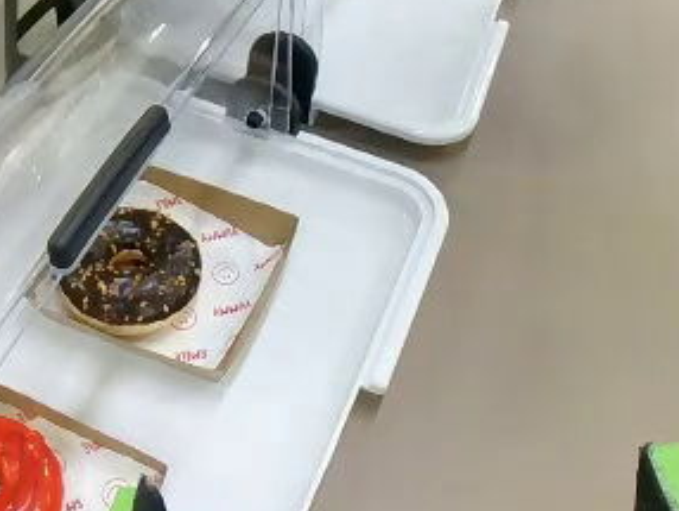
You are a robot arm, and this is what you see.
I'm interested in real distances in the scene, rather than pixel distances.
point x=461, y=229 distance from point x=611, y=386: 157 mm.
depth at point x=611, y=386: 562 mm.
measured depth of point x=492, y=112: 703 mm.
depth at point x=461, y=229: 624 mm.
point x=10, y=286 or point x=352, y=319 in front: Point x=10, y=286.
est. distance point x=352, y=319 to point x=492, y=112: 250 mm.
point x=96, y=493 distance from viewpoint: 450 mm.
